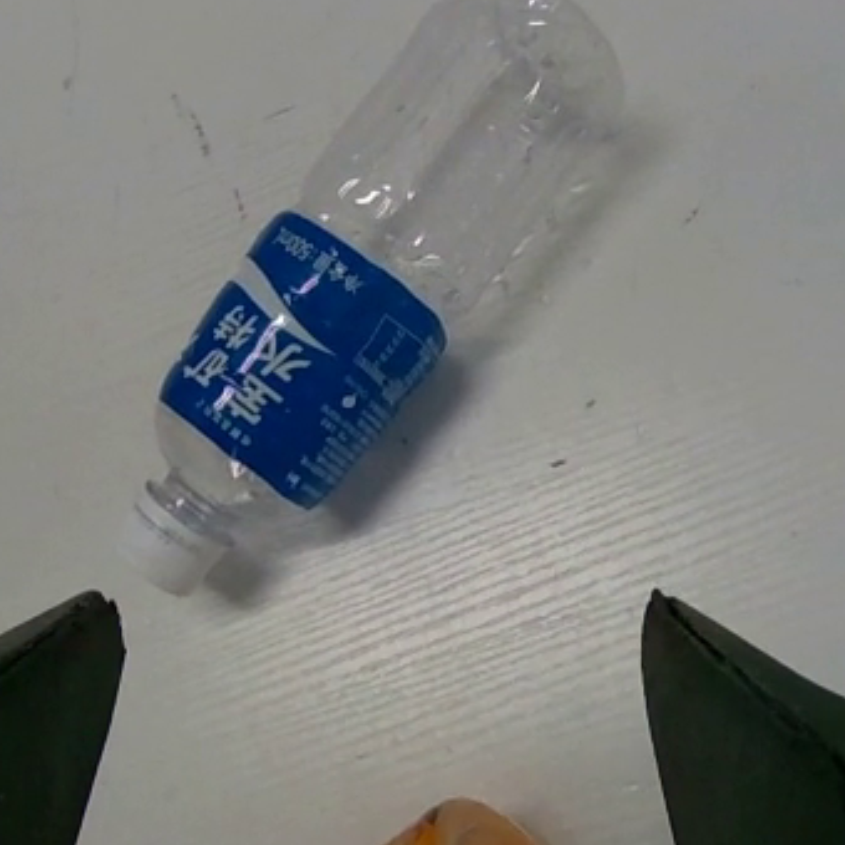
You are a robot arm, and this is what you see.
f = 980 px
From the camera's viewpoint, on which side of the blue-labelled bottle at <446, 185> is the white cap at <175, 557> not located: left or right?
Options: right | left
right
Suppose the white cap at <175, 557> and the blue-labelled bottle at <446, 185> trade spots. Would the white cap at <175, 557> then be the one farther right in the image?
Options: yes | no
yes
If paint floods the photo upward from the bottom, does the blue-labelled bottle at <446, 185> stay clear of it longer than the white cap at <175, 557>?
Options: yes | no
yes
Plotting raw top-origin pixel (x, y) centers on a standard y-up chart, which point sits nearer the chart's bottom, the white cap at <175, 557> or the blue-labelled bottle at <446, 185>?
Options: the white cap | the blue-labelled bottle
the blue-labelled bottle
